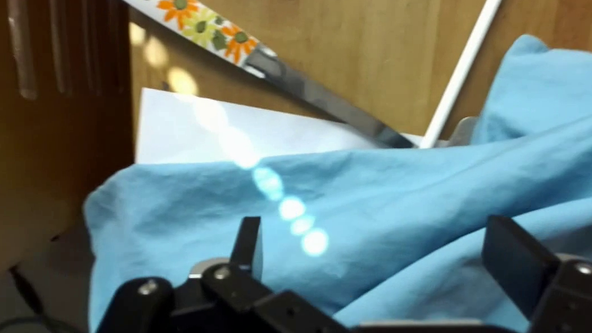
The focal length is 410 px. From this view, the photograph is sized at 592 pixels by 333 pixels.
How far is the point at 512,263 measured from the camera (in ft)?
0.454

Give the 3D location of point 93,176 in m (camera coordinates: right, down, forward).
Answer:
(-0.179, 0.009, 0.368)

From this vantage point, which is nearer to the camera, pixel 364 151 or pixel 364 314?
pixel 364 314

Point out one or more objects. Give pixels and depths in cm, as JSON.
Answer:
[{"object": "flower-handled utensil", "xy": [267, 62], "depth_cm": 25.4}, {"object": "blue cloth", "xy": [414, 193], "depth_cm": 22.6}, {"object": "white sheet", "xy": [273, 135], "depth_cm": 27.0}]

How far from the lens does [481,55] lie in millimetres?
282

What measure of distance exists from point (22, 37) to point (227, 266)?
263mm

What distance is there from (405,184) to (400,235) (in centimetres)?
3.6

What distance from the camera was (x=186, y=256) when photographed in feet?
0.844

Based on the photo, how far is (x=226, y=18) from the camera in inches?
10.04

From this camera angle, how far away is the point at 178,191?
0.259 m

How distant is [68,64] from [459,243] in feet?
1.036

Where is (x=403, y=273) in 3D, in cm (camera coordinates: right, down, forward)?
(5.6, 5.5, 21.3)

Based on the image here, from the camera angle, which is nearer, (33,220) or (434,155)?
(434,155)

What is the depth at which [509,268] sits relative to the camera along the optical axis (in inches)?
5.51

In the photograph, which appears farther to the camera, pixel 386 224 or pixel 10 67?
pixel 10 67

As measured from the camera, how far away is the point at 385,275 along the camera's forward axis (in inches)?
8.75

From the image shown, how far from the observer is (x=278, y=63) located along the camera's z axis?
256 millimetres

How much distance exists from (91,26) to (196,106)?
174 mm
